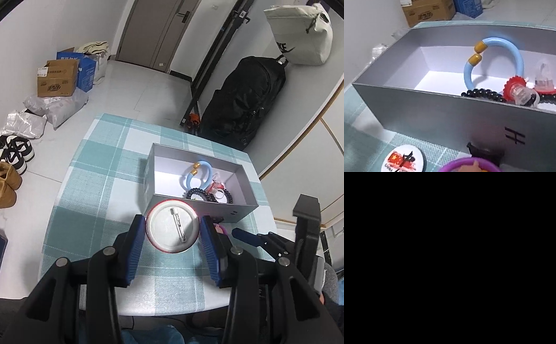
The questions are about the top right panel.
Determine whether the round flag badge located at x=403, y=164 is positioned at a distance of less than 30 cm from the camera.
Yes

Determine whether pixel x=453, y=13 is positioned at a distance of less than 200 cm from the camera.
Yes

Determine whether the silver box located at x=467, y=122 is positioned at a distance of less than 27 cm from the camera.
Yes

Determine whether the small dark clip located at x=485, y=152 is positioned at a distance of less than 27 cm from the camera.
Yes

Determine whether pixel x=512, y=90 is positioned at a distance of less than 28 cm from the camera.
Yes

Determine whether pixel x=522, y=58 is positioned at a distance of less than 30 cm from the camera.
Yes

